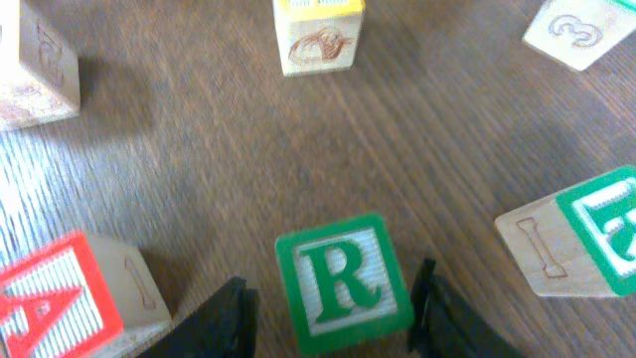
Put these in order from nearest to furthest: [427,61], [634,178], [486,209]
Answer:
1. [634,178]
2. [486,209]
3. [427,61]

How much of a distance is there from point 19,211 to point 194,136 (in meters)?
0.067

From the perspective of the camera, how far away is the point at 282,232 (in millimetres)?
118

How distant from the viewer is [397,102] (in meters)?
0.139

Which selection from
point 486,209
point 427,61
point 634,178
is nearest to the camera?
point 634,178

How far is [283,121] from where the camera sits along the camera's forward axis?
5.24 inches

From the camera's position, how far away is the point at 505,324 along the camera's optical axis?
110mm

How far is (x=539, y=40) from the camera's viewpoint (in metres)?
0.147

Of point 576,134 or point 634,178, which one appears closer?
point 634,178

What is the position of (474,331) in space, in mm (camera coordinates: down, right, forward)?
(31, 32, 65)

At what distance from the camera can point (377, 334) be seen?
0.079 meters

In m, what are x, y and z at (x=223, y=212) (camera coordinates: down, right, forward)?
(0.013, -0.034, 0.120)

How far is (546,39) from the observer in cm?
14.5

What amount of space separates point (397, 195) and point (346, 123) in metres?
0.036

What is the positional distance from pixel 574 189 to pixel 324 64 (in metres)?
0.099

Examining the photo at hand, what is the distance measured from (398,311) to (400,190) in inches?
2.14

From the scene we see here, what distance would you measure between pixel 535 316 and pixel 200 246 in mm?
120

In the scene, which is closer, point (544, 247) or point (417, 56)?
point (544, 247)

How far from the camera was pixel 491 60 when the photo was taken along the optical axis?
14.9cm

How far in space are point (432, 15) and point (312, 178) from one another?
0.340 ft

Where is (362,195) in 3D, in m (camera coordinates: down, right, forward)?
(0.007, 0.018, 0.124)

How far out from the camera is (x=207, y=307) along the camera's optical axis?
7.1 cm
